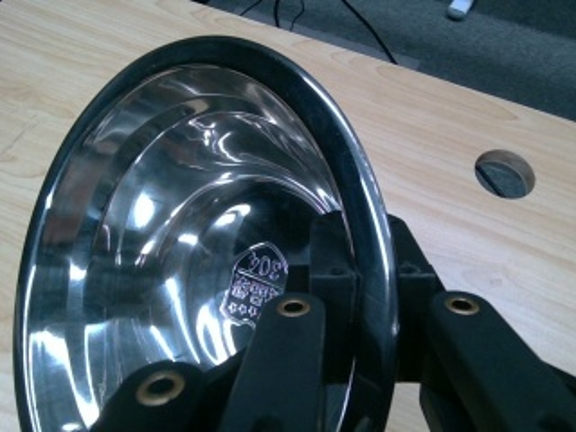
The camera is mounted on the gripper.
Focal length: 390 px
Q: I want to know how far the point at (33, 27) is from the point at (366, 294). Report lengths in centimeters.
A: ~49.7 cm.
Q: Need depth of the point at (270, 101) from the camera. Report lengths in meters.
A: ~0.106 m.
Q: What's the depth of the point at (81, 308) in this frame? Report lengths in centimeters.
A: ~16.5 cm.
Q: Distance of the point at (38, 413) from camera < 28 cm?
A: Yes.
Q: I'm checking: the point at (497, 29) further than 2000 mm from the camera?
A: No.
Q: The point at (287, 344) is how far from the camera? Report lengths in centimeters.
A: ~6.1 cm.
